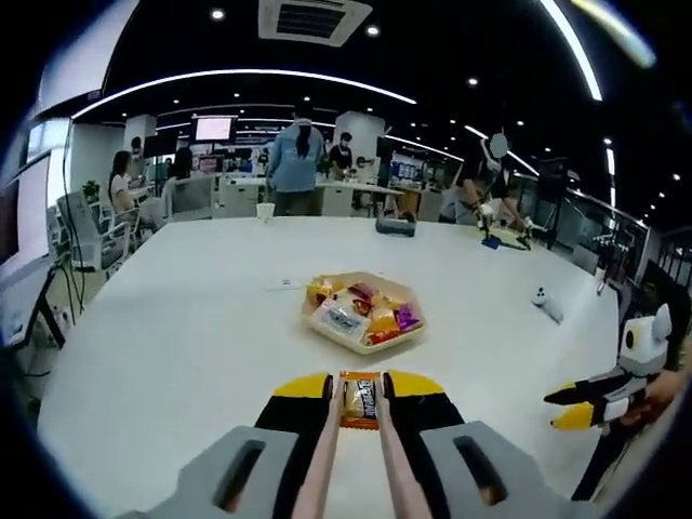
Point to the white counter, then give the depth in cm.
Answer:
(162,335), 25.2 cm

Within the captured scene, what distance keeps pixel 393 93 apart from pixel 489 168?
3.034 meters

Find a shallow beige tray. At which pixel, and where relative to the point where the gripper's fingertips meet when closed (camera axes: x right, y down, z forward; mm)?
(362, 313), offset (19, 26, 245)

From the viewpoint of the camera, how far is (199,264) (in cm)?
47.3

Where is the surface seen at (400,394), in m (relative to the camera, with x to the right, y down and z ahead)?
(0.019, 0.050, 0.078)

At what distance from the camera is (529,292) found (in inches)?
22.08

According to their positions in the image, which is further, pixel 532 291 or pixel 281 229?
pixel 281 229

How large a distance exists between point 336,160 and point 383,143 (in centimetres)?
90.0

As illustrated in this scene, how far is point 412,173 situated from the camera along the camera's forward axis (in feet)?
16.783

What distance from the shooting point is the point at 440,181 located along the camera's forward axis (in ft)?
16.637

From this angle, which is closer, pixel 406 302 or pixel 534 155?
pixel 406 302

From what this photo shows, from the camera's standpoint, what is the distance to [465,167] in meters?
1.371

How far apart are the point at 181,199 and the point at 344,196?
6.314ft

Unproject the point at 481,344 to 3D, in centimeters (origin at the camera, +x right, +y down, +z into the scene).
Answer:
(22.8, 13.8, 34.2)

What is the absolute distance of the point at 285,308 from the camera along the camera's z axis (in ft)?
1.246

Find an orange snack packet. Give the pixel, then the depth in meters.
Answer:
(359, 398), 0.104 meters

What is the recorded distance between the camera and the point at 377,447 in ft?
0.587

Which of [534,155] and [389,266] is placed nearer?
[389,266]

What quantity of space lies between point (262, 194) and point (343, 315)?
2.483m

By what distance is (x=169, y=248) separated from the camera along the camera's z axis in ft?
1.740
